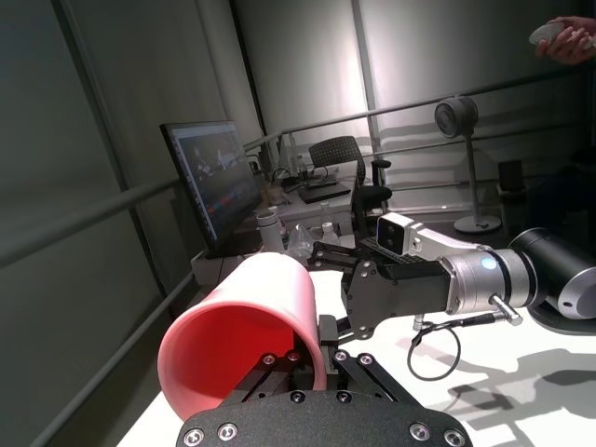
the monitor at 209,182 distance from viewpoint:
116 cm
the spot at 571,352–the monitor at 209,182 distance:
98 cm
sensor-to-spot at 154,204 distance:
152 cm
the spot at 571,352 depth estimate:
43 cm
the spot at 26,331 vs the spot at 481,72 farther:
the spot at 481,72
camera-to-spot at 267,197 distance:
190 cm
